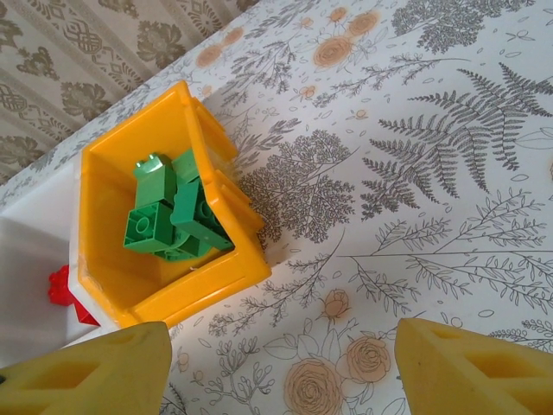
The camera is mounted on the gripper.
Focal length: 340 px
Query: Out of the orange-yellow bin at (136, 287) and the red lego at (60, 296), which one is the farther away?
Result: red lego
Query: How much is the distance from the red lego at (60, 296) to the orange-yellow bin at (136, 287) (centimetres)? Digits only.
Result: 11.8
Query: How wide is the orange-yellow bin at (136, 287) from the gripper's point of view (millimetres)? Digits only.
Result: 125
